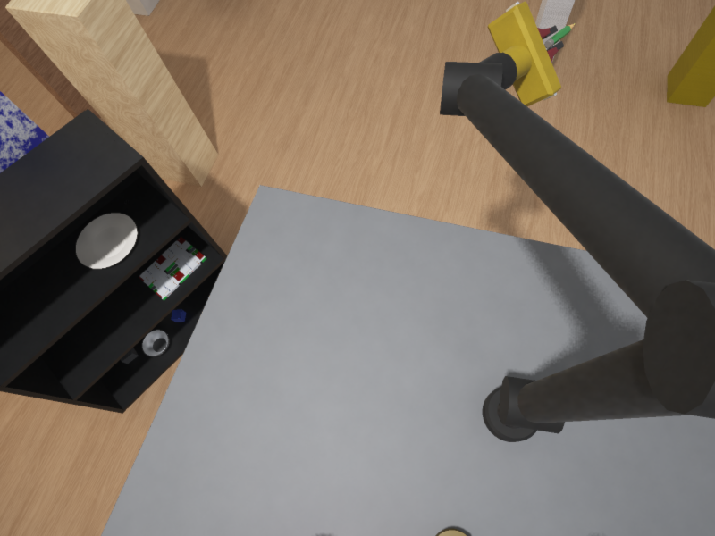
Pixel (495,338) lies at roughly 71.5 centimeters from the camera.
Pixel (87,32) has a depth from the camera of 130.1 centimeters.
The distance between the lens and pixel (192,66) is 237.5 centimeters.
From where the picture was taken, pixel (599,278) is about 73.9 centimeters away.
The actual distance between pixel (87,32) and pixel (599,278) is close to 153.3 centimeters.
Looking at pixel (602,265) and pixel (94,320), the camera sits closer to pixel (602,265).
